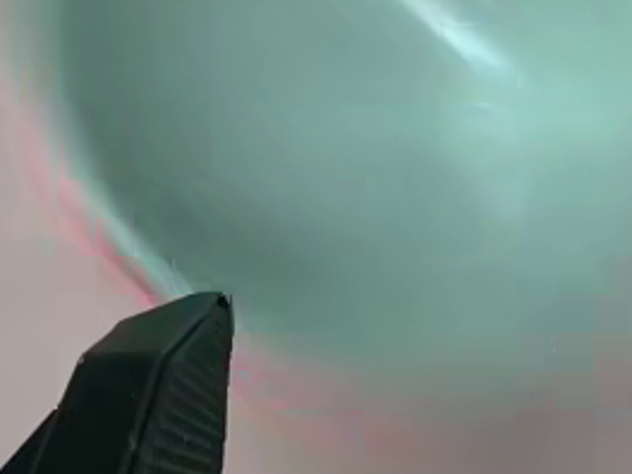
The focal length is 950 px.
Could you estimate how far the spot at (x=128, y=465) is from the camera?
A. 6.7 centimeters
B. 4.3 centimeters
A
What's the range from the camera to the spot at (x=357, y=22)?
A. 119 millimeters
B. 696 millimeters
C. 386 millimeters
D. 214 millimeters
D
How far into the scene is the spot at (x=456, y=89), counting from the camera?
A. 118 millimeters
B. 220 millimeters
B
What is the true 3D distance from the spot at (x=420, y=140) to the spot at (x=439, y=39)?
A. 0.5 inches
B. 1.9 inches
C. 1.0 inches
C
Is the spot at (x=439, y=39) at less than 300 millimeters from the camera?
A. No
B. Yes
B
